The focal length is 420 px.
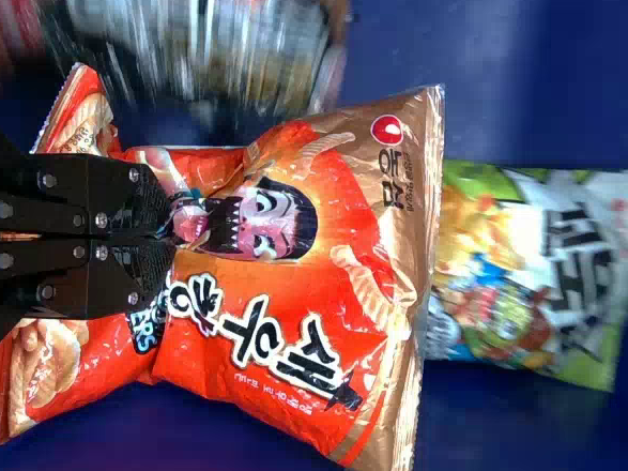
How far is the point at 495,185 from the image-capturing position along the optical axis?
247 mm

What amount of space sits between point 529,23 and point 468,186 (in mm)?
110

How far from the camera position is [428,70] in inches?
10.54

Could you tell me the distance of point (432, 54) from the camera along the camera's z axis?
26.6 centimetres

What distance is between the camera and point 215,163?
0.625 feet

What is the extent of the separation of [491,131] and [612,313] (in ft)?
0.43

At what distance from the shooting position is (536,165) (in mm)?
267

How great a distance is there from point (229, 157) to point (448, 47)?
0.544 ft

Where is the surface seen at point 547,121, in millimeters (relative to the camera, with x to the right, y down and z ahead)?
(147, -72, 263)

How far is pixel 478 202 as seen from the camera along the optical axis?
0.24 metres

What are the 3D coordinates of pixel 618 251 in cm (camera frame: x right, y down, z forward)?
(17.8, 0.9, 24.3)

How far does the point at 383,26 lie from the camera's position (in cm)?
26.1

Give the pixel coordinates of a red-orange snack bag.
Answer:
(300, 310)

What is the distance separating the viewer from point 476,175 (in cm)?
25.1
